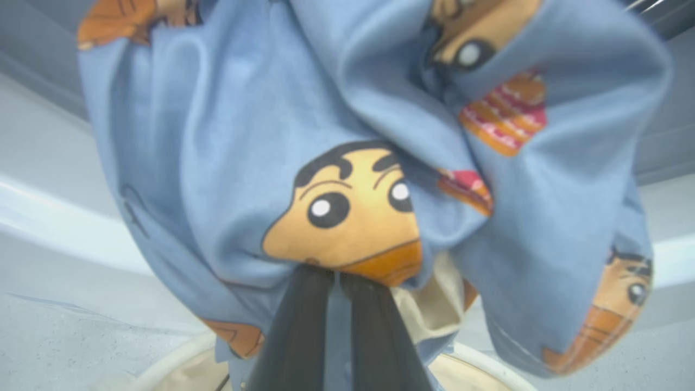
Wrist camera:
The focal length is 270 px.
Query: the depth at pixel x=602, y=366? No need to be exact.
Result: about 16 inches
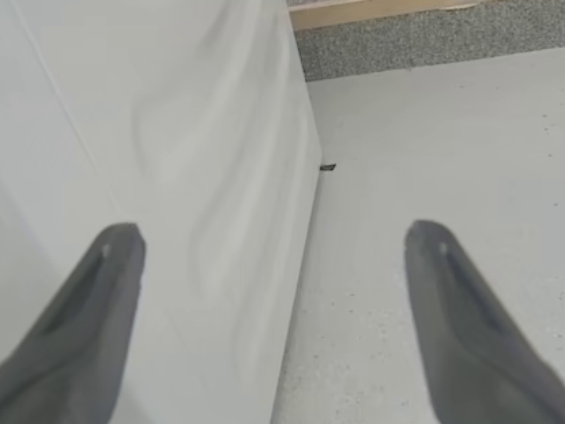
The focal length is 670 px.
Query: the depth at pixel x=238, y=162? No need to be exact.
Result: about 19 inches
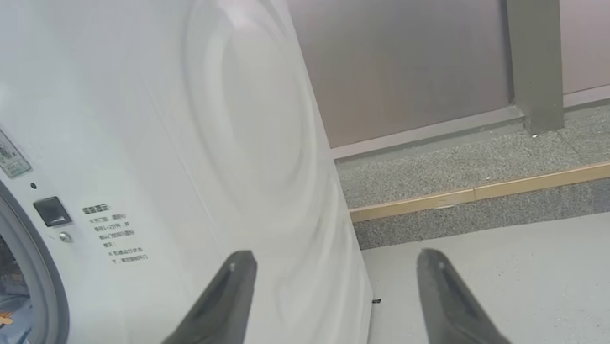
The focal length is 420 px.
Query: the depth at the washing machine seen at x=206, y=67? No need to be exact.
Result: about 14 inches
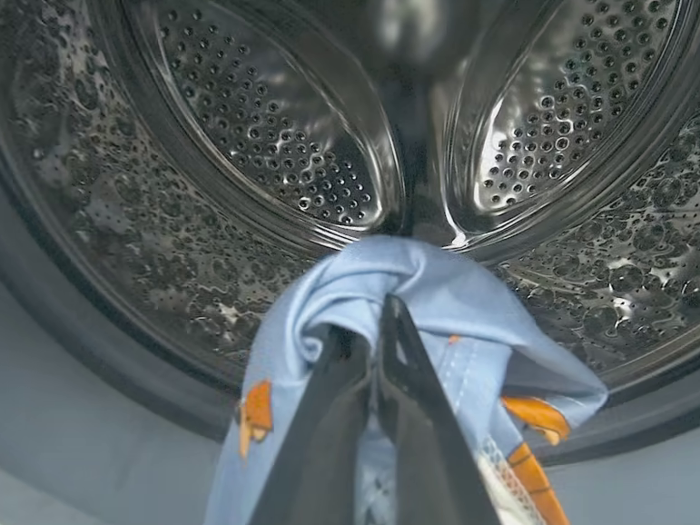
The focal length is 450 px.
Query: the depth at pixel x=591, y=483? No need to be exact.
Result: about 7 inches
